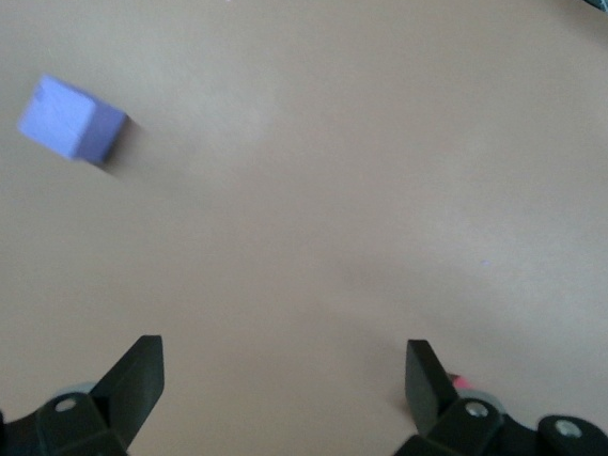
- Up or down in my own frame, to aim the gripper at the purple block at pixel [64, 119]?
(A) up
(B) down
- (A) up
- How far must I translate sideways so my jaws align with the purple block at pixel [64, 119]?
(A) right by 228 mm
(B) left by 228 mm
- (B) left by 228 mm
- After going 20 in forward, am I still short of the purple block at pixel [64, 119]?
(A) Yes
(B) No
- (B) No
